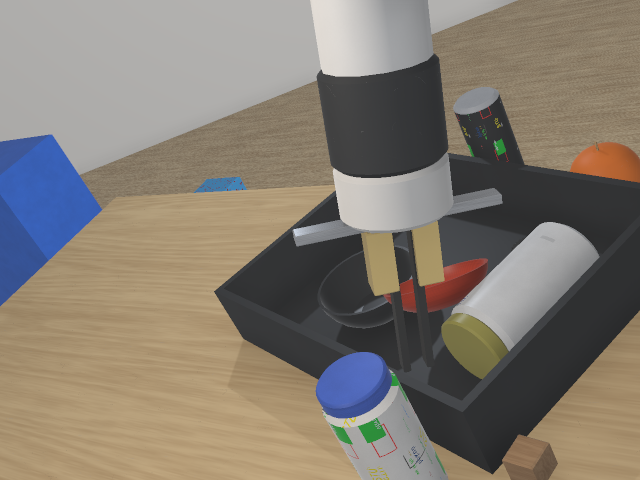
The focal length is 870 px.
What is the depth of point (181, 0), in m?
3.971
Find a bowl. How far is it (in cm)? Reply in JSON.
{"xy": [447, 289], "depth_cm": 78.8}
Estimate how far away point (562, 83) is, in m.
3.076
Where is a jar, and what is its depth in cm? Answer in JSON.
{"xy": [376, 421], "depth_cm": 64.7}
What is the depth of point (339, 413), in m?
0.647
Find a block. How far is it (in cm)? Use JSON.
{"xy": [529, 459], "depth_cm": 67.3}
